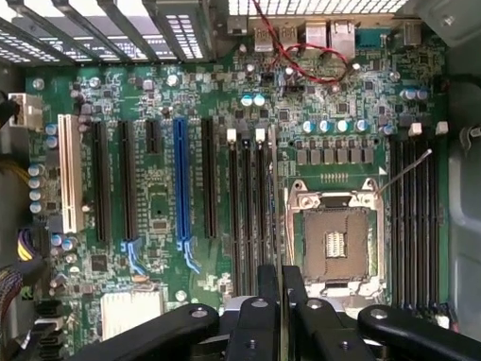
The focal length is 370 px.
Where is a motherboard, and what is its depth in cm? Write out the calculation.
Position in the image: (181, 177)
Opposite edges: (30, 210), (446, 164)
Size in the image = √((446 - 30)² + (210 - 164)²) = 419 px
Real size ≈ 31.7 cm
Depth = focal length · real size / size in the image = 370 · 31.7 / 419 = 28.0 cm
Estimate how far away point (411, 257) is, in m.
0.29
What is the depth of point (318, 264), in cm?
28.8
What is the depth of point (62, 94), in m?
0.28
